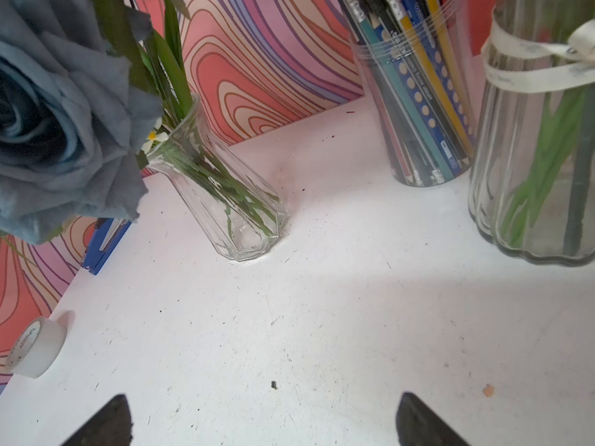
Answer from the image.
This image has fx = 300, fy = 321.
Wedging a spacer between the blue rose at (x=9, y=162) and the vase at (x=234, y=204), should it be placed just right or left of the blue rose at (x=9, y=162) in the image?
right
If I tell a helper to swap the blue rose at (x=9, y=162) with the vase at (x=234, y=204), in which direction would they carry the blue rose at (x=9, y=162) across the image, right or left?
right
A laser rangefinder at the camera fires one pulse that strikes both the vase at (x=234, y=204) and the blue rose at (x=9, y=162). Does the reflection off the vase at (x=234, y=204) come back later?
yes
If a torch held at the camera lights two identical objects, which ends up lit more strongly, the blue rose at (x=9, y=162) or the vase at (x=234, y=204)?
the blue rose
